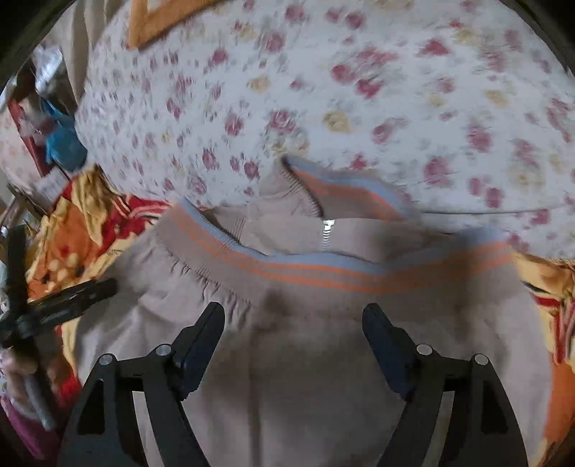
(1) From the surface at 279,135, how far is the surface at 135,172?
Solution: About 0.33 metres.
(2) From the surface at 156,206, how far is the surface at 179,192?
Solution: About 0.10 metres.
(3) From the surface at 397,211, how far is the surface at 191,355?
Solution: About 0.18 metres.
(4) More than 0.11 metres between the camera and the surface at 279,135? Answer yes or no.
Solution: Yes.
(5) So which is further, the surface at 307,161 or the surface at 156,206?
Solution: The surface at 156,206.
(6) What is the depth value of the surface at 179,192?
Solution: About 0.31 metres.
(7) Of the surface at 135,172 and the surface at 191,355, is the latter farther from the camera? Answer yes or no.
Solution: No.
